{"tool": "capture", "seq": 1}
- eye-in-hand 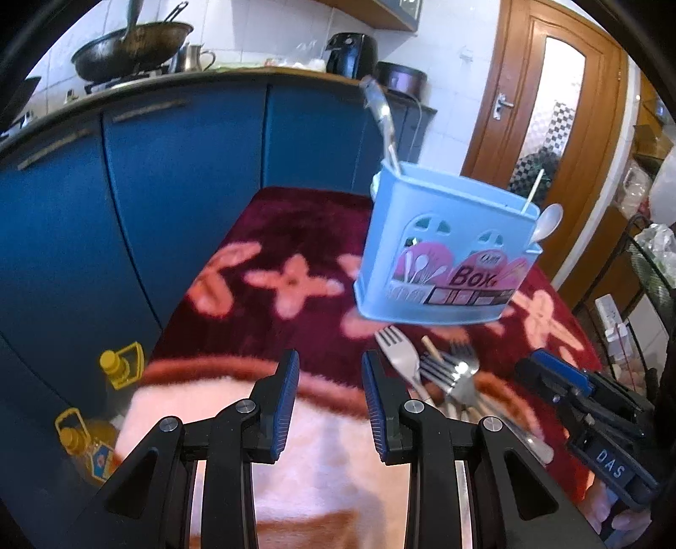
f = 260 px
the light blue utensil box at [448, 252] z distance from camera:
200 millimetres
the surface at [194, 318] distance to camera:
213 millimetres
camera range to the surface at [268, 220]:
369 millimetres
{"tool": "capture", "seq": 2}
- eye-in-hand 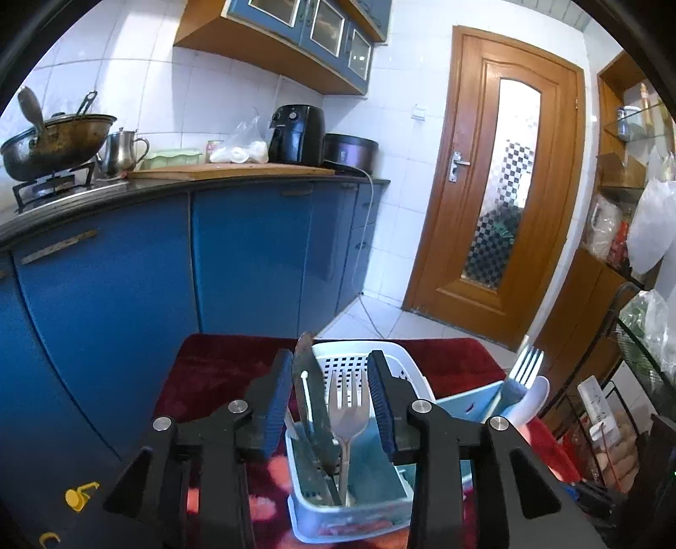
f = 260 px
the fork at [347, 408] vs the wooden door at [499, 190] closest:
The fork
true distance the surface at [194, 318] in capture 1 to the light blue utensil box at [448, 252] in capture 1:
229 millimetres
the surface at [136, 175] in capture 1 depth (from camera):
349 millimetres
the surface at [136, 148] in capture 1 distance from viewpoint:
319 millimetres
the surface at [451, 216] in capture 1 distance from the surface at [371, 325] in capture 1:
123 millimetres
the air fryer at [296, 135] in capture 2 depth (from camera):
930 millimetres
